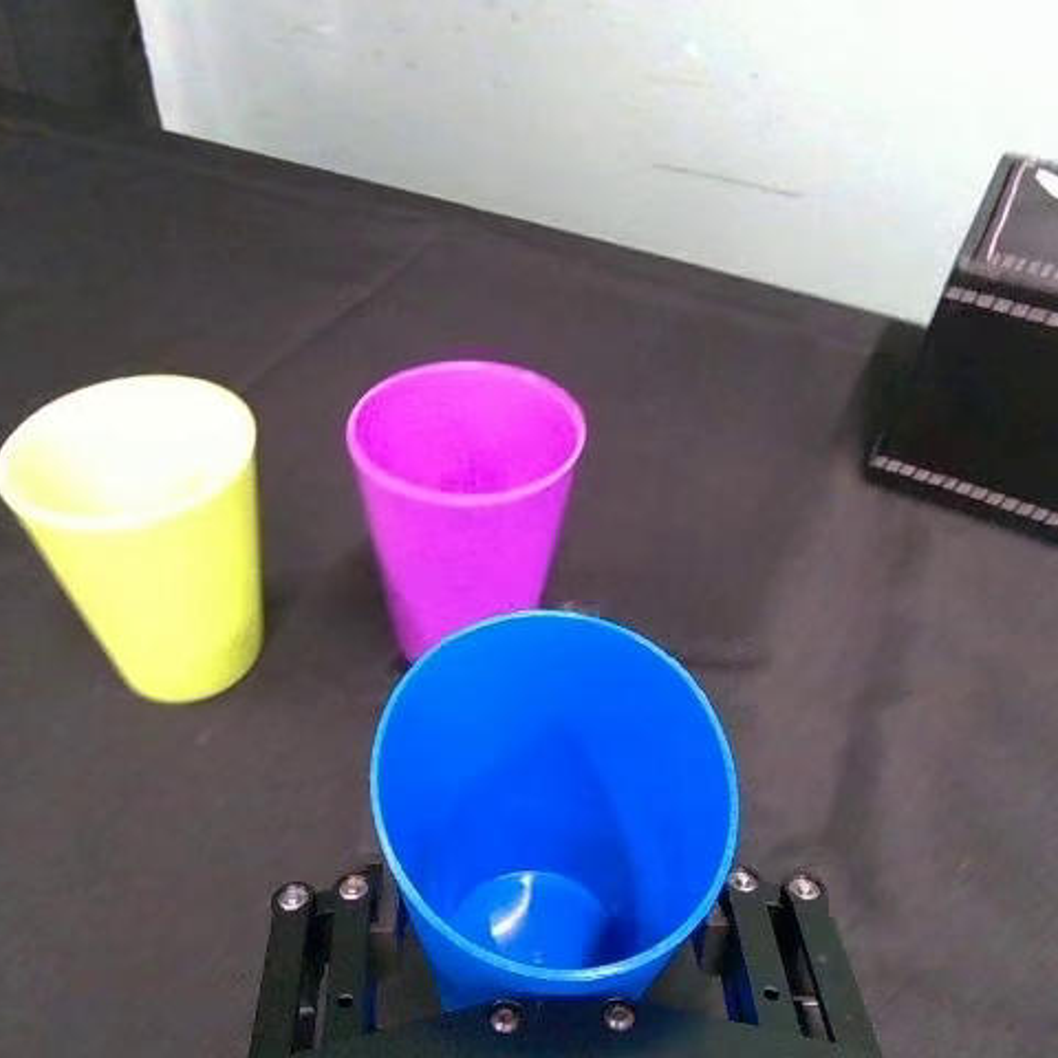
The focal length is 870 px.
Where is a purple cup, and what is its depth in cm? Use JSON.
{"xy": [463, 446], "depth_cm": 27.4}
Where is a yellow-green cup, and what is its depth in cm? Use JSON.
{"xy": [126, 479], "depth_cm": 25.6}
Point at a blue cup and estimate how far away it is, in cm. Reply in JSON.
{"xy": [552, 781], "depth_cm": 18.2}
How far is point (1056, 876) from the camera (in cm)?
23.3
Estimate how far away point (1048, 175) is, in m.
0.335
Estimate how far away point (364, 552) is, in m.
0.317
